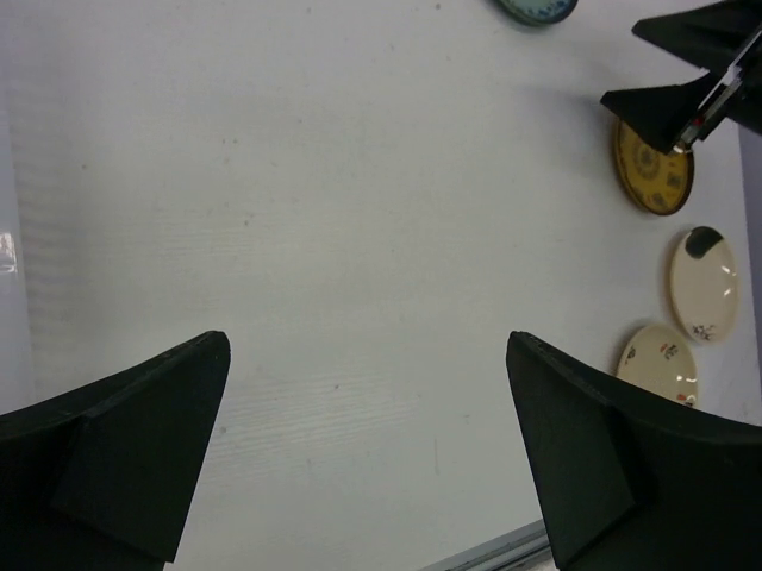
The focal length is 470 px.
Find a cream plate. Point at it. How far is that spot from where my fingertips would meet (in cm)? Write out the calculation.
Where the fingertips would meet: at (365, 343), depth ~ 14.9 cm
Cream plate: at (703, 276), depth ~ 58.4 cm
Ahead = object depth - fingertip depth = 58.4 - 14.9 = 43.5 cm
Right of the fingertips ~ 41.1 cm
Down from the fingertips ~ -3.6 cm
Straight-line distance = sqrt(ahead**2 + right**2 + down**2) = sqrt(43.5**2 + 41.1**2 + (-3.6)**2) = 60.0 cm
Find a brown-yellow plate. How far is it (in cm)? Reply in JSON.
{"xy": [657, 181], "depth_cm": 54.3}
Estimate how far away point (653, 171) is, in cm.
54.0
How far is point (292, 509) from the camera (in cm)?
33.2
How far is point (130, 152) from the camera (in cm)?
28.9
